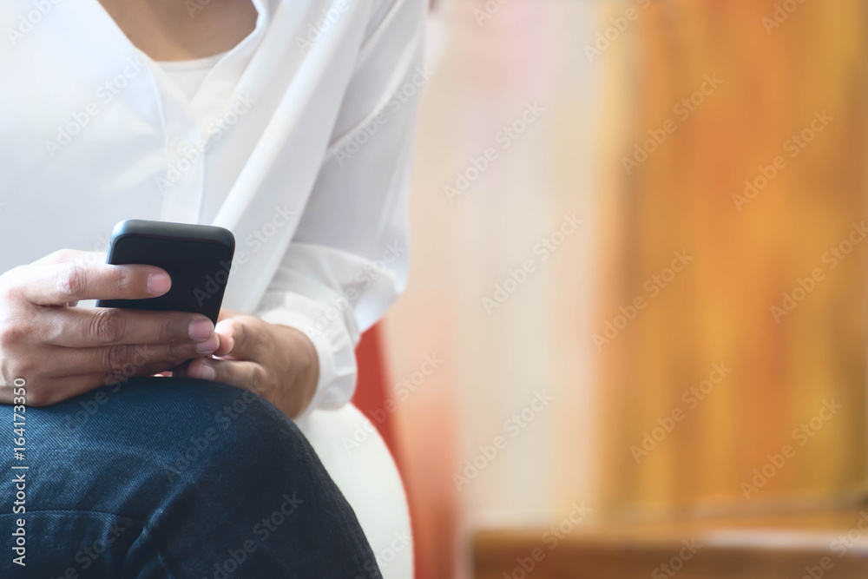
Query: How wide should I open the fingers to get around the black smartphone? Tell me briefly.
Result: Probably around 67 millimetres.
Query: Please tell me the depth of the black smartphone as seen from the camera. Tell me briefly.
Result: The black smartphone sits about 664 millimetres away.
